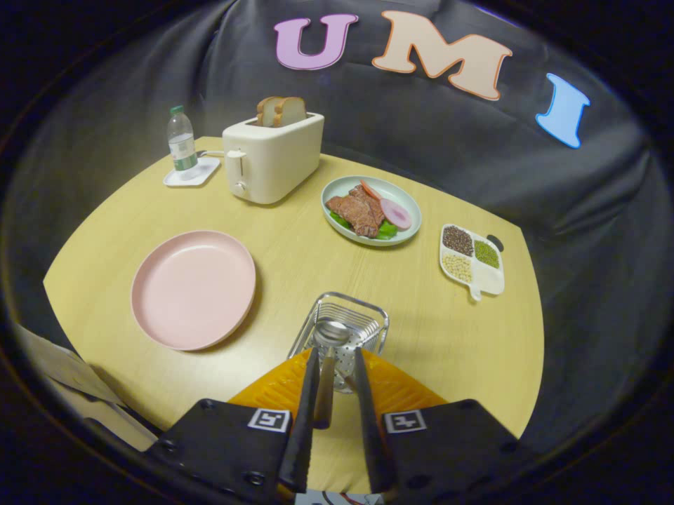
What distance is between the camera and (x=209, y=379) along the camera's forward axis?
0.22 metres

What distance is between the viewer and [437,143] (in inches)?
21.30

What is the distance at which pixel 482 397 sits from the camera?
0.23 meters

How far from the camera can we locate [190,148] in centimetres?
40.2

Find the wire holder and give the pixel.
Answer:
[342,324]

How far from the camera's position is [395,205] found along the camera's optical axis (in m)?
0.46

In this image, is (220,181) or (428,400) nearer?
(428,400)

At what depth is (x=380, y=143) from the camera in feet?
2.01

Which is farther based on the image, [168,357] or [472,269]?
[472,269]

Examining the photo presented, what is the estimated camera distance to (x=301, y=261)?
0.36 metres

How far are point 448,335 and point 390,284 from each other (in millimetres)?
134

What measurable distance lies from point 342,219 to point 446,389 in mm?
360

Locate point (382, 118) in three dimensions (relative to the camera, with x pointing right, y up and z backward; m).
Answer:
(0.126, 0.445, -0.548)

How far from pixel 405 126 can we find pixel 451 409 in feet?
2.29

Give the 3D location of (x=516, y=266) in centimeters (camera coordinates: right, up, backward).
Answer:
(41.5, -3.2, -41.4)

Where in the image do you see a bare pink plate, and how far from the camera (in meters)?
(194, 288), 0.290 meters

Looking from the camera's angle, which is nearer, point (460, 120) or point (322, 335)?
point (322, 335)

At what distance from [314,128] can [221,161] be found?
11.83 inches

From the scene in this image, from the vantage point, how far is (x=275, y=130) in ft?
1.03
